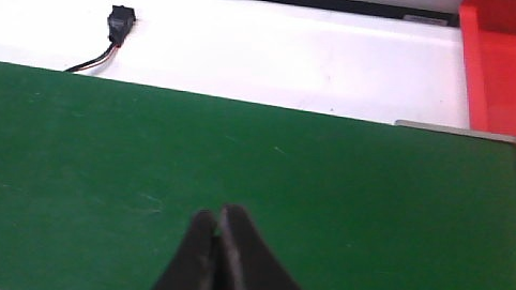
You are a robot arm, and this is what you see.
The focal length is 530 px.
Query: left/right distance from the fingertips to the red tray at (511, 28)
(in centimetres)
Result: 26 centimetres right
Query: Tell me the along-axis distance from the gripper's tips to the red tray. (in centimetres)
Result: 37 centimetres
